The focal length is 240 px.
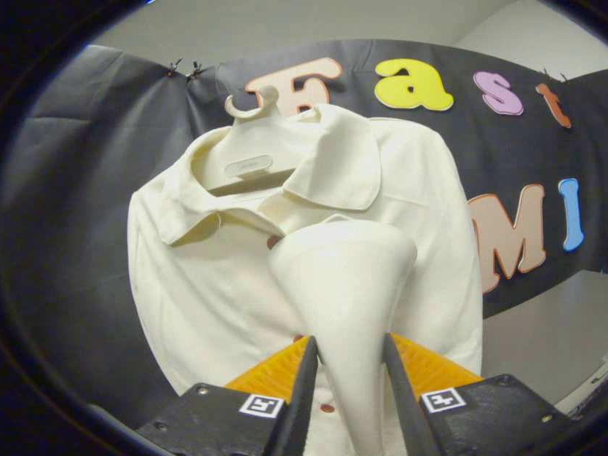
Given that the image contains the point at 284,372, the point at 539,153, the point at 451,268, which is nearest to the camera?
the point at 284,372

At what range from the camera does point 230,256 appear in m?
0.201

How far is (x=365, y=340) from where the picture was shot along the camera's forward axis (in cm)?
11.3

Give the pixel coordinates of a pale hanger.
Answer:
(250, 132)

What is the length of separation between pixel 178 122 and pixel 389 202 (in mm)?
707

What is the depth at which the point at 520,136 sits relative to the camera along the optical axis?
428mm

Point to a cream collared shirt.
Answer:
(203,285)

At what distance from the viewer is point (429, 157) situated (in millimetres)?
179

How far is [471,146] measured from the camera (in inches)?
18.54

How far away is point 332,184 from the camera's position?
0.176m

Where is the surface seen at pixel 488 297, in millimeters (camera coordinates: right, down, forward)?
(493, 224, 468)

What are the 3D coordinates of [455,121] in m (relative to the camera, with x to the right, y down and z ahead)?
(0.391, -0.345, 0.476)

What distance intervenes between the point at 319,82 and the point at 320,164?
1.746ft

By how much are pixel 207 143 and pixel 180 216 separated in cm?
10.0

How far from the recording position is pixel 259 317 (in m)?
0.178

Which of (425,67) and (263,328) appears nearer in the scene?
(263,328)

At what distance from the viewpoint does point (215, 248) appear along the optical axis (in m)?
0.205

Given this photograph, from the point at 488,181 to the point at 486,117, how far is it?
0.798 feet

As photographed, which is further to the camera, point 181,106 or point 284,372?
point 181,106

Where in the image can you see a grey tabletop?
[558,336]

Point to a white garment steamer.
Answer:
(344,285)
